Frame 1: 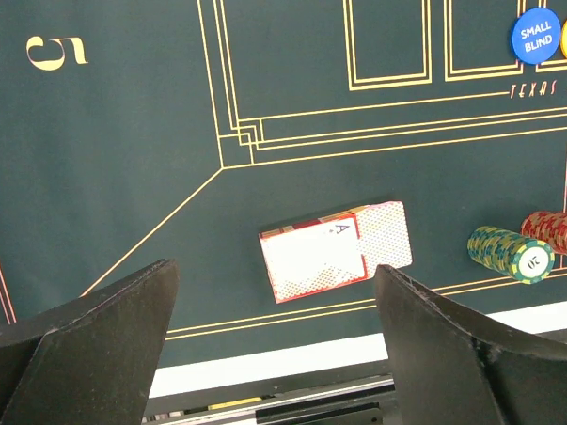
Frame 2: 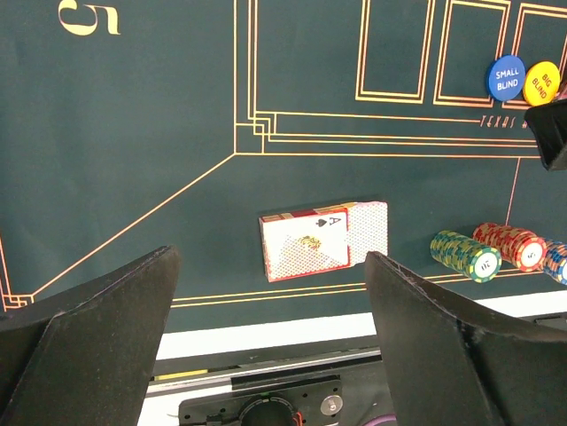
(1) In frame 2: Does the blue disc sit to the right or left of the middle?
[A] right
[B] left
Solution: [A]
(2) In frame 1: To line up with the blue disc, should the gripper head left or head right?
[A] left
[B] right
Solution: [B]
